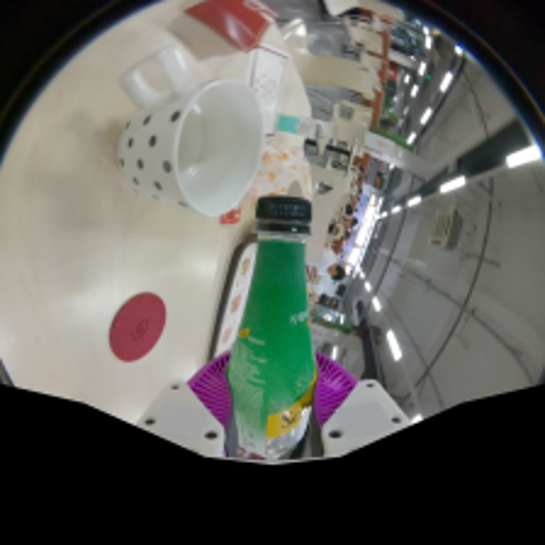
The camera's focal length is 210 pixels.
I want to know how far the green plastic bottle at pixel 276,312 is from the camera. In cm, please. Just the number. 8.7
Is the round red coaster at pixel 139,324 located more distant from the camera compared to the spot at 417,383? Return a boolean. false
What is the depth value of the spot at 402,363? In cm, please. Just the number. 282.4
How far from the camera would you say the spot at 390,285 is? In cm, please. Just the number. 579.4
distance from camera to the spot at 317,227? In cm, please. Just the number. 73.6
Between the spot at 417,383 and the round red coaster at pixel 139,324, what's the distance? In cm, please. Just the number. 440.4
